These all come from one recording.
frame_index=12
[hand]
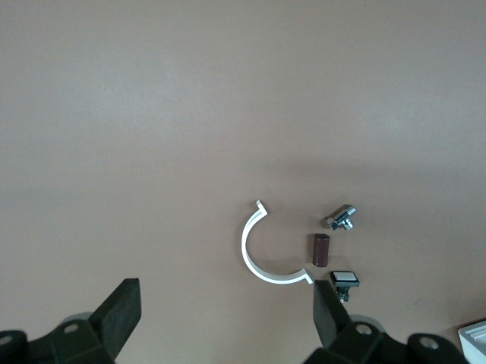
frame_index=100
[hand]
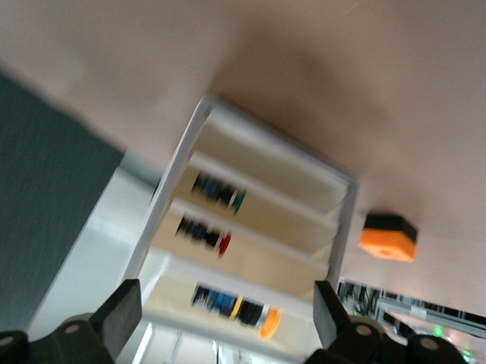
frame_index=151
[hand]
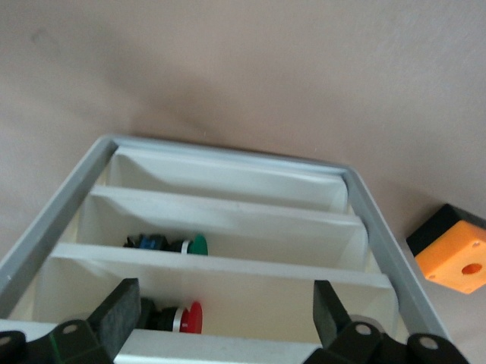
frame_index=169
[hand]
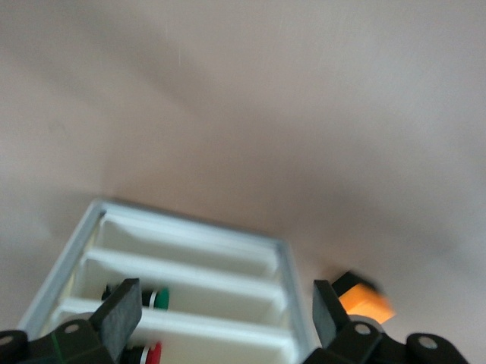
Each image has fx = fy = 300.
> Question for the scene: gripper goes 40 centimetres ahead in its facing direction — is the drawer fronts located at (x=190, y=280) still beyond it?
No.
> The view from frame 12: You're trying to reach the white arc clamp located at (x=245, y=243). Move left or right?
Right.
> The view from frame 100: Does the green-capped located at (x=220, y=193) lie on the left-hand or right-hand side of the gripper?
Left.
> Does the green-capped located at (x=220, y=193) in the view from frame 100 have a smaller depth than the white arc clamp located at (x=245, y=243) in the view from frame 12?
Yes.
